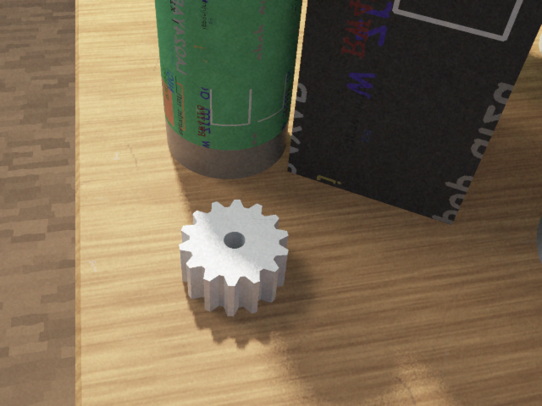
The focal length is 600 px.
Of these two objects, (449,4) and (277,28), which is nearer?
(449,4)

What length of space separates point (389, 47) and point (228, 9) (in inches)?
1.92

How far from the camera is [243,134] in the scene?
8.31 inches

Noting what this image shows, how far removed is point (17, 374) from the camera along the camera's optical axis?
32.65 inches

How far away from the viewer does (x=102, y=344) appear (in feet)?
0.584

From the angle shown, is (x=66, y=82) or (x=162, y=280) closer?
(x=162, y=280)

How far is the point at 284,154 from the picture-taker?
238 mm

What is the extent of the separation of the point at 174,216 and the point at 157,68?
88mm

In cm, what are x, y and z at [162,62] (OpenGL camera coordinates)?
(-3.7, 4.8, -20.5)

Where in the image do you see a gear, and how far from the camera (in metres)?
[233,267], 0.179 metres

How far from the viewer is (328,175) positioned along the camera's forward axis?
8.81 inches

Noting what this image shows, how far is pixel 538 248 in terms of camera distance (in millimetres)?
213

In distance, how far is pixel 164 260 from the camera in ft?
0.656

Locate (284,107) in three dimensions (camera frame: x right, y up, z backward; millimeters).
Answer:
(5, 34, -216)

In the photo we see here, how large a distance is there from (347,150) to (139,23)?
5.57 inches

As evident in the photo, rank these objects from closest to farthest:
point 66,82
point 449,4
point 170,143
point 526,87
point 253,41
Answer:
point 449,4, point 253,41, point 170,143, point 526,87, point 66,82

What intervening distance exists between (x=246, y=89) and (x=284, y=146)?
44 millimetres

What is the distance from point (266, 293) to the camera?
18.8 cm
